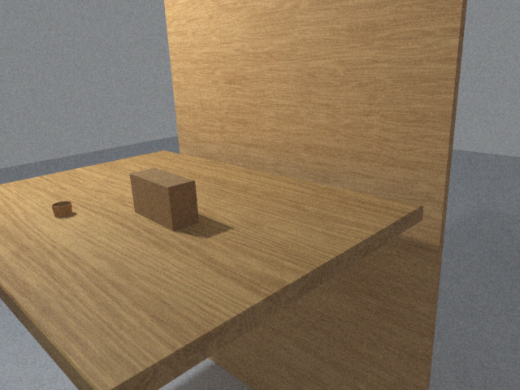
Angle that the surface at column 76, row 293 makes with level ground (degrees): 0
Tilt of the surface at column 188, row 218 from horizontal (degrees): 90
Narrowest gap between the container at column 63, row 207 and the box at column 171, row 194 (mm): 119
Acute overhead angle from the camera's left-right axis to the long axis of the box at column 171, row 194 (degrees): 48
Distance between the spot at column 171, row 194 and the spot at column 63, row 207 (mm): 242
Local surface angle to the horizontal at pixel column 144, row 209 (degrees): 90
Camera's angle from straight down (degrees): 72
